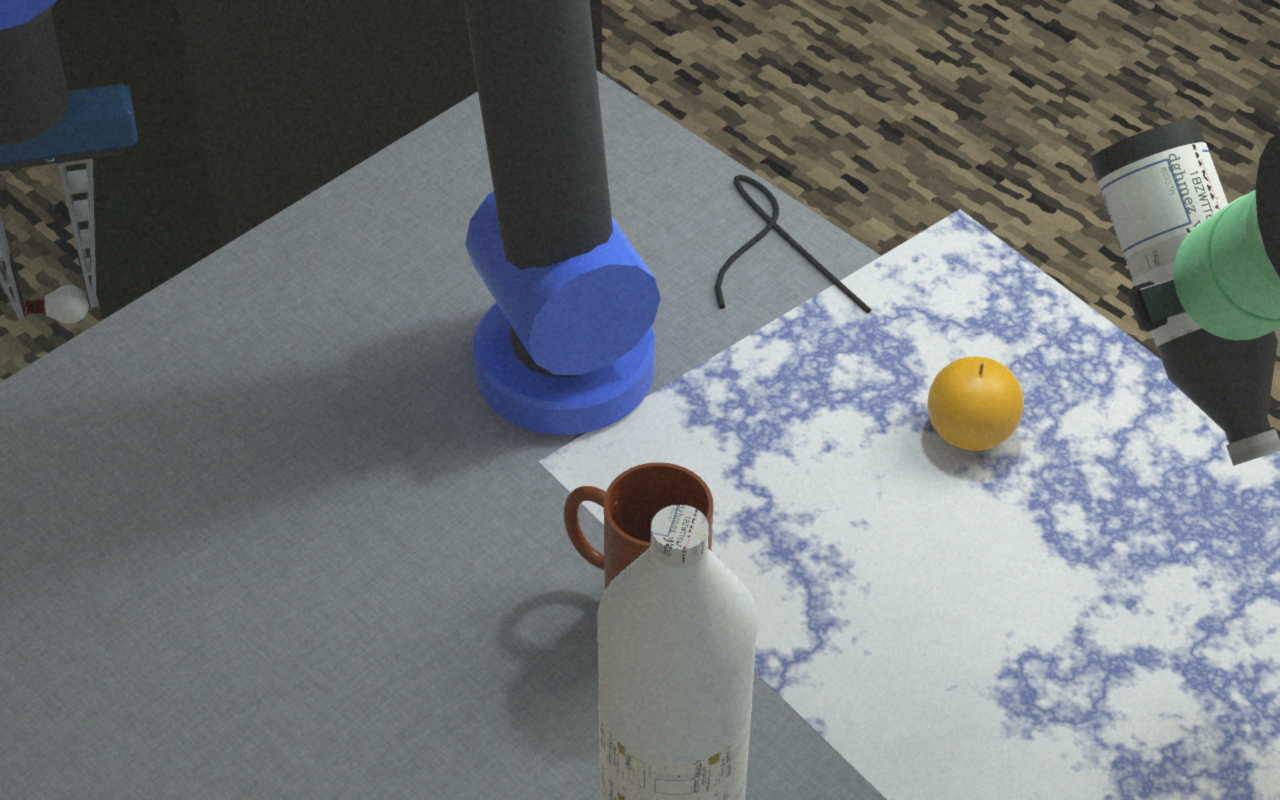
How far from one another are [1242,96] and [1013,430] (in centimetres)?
193.2

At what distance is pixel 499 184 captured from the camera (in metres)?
1.481

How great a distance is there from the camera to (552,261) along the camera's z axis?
4.966 ft

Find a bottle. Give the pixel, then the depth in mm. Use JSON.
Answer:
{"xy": [1151, 231], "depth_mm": 1294}

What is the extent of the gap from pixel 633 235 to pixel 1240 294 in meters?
0.665

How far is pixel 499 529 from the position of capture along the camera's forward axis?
1551mm

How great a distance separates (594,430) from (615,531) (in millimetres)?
219

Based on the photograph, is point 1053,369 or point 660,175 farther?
point 660,175

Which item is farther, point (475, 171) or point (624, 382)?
point (475, 171)

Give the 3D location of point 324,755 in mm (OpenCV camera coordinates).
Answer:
(-204, 229, 1424)

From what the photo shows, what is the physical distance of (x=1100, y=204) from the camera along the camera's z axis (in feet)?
10.406

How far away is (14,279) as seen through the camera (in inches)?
53.32

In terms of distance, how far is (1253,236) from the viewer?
3.741ft

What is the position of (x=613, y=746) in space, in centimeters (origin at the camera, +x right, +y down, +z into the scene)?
(-1.5, 19.7, 125.8)

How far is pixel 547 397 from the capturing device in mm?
1588

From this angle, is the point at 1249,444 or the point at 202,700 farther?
the point at 202,700

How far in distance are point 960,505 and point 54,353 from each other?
68.5 centimetres

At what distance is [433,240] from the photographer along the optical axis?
5.739 feet
